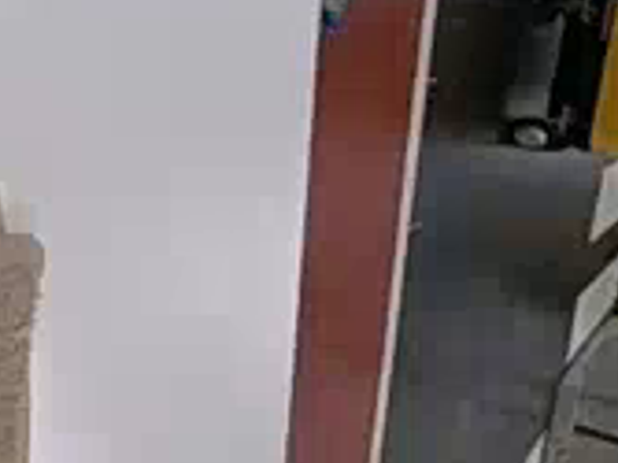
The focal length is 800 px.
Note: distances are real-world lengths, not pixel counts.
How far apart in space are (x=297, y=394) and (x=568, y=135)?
2.011m

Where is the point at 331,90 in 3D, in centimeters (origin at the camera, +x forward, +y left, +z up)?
(233.3, -4.8, 39.0)

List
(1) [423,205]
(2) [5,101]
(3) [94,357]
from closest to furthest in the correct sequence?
(2) [5,101]
(3) [94,357]
(1) [423,205]

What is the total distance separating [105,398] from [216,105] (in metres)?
0.152

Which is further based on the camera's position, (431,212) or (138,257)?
(431,212)

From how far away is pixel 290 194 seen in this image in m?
0.477

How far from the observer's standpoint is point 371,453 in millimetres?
3233

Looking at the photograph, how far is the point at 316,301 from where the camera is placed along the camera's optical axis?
8.228ft

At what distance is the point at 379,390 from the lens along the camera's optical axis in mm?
3149

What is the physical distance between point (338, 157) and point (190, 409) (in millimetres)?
2059

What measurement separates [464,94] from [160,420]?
122.47 inches

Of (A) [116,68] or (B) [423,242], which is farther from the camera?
(B) [423,242]

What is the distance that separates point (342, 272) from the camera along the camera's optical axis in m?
2.636

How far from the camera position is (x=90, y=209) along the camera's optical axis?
334mm

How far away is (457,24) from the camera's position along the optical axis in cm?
313.8

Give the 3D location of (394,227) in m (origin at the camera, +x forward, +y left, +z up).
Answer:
(2.954, -0.278, 0.009)

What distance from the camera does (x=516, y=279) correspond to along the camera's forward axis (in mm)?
4762

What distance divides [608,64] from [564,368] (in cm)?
348.9

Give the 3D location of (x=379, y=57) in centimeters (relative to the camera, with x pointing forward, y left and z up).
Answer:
(257.6, -19.5, 52.5)

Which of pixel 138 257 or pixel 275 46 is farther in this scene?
pixel 275 46

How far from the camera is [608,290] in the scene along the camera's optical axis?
7.841m

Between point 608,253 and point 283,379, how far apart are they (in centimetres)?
730.5

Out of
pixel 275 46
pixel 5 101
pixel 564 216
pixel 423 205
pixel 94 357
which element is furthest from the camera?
pixel 564 216
